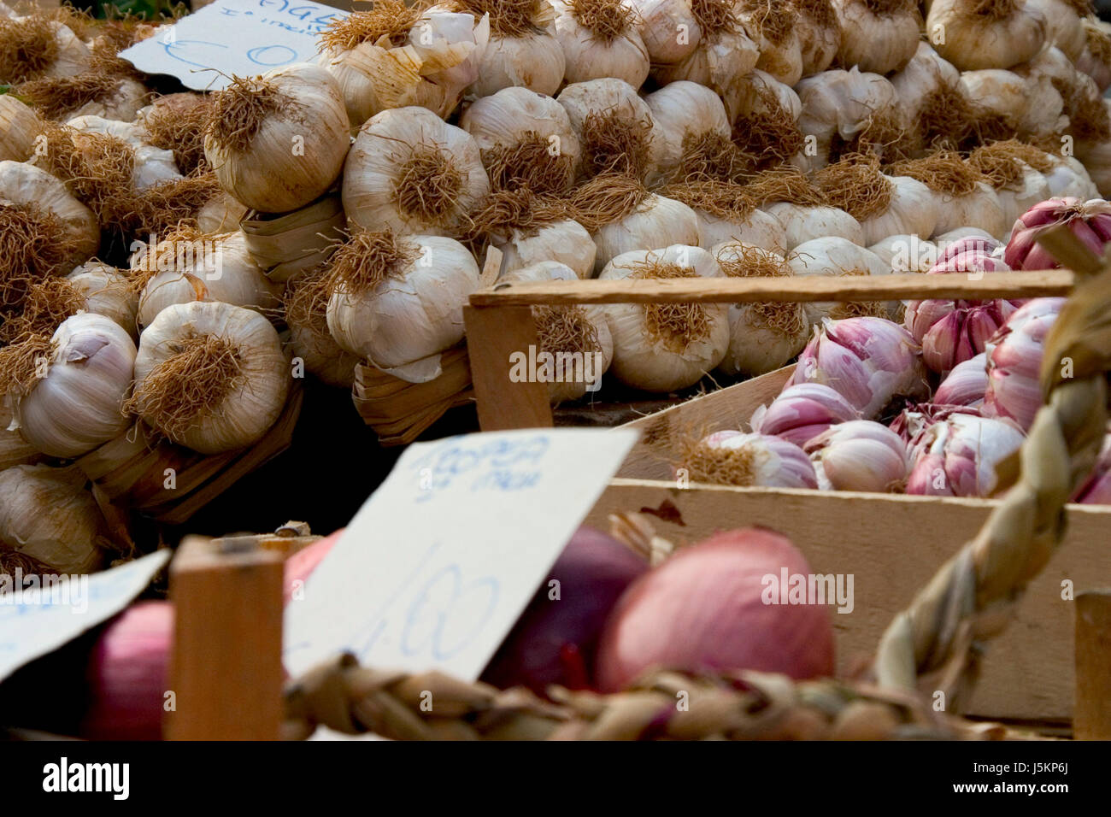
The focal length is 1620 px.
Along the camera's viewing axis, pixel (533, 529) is 58.2cm out.
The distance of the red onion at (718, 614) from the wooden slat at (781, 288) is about 30.2cm.
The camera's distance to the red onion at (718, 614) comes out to 56.0cm.
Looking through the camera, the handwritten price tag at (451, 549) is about 59.3cm away.
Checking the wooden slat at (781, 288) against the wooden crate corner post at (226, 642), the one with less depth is the wooden crate corner post.
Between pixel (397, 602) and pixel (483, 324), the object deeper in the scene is pixel (483, 324).
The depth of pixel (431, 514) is 61.2cm.
